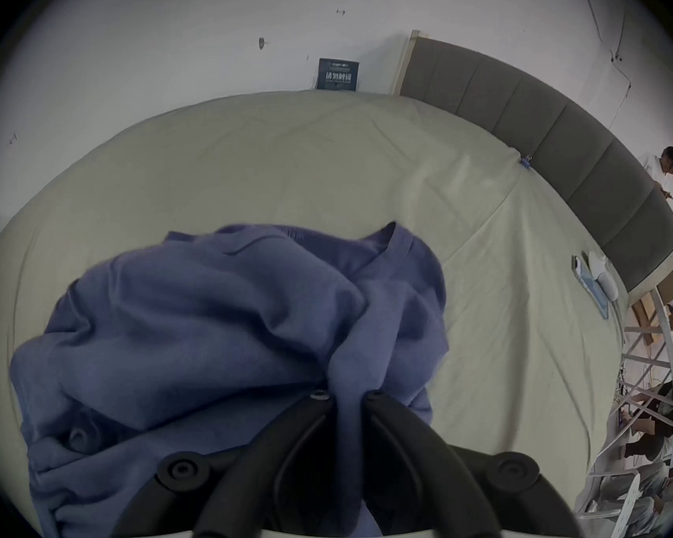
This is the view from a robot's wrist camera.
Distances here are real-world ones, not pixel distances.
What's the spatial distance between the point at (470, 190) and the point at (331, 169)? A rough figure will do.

Just about 21 cm.

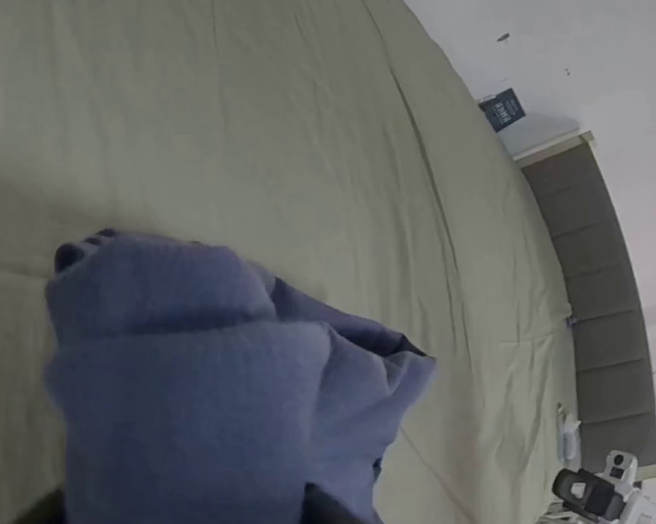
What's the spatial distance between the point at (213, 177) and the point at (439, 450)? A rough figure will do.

Just about 31 cm.

